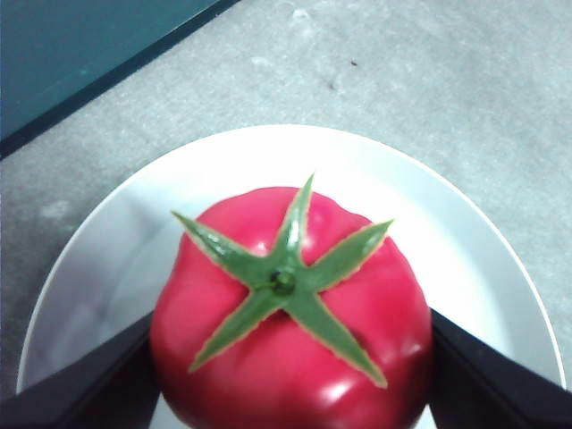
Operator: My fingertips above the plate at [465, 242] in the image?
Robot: no
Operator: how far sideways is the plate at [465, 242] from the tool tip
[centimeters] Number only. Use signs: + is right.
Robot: +7.5
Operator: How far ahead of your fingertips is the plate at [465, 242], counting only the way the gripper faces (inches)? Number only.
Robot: 2.3
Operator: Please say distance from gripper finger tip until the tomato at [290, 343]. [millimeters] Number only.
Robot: 30
